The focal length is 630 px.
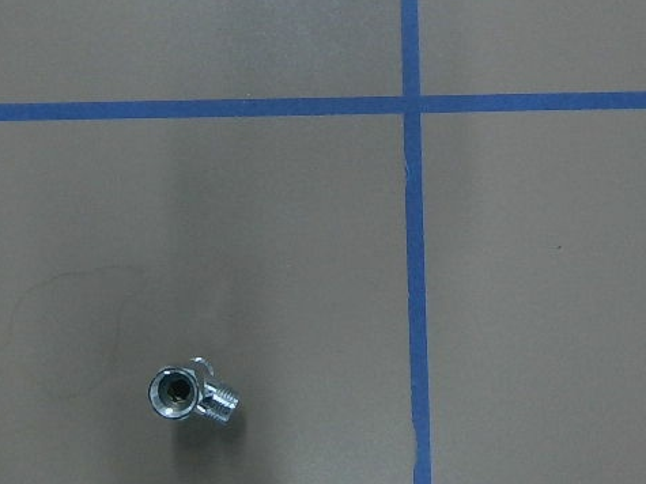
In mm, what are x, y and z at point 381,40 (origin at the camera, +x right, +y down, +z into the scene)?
(34, -118, 368)

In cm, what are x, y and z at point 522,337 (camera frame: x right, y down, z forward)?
(11.5, 5.5, 36.2)

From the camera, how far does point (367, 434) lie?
14.08 inches

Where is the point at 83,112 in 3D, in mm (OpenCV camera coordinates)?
(-139, -75, 363)

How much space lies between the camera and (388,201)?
0.364 metres

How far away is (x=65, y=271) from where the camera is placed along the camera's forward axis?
0.359 m

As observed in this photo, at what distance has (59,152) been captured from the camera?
1.188 feet

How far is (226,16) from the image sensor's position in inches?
14.46

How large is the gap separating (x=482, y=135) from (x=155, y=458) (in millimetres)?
264

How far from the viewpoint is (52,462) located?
35.4 cm

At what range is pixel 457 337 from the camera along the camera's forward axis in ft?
1.185

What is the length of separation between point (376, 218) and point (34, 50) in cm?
22.1

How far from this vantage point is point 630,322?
0.363m

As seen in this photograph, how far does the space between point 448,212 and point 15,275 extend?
0.252 meters

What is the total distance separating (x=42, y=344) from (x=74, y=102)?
0.461 ft

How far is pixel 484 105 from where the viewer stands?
1.206 feet

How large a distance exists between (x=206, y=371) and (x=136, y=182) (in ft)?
0.380

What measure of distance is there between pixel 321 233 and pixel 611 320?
17.5cm
